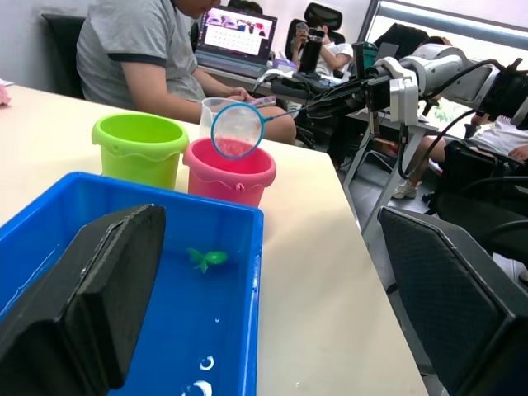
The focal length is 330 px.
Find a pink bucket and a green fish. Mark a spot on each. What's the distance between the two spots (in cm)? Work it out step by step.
Pink bucket: at (219, 177), depth ≈ 38.0 cm
Green fish: at (213, 257), depth ≈ 34.1 cm
Gap across the image ≈ 8.6 cm
Depth gap = 38.0 − 34.1 = 3.9 cm
Total distance = √(gap across the image² + depth gap²) = √(8.6² + 3.9²) = 9.4 cm
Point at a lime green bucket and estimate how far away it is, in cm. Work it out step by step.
Location: (142, 144)
Edges: (92, 137), (178, 156)
Span in the image = √((178 − 92)² + (156 − 137)²) = 88 px
Physical span ≈ 10.8 cm
Distance from the camera = focal length × physical span ÷ span in the image = 330 × 10.8 ÷ 88 = 40.5 cm
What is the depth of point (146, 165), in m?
0.397
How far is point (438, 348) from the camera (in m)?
0.070
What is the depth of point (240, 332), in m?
0.214
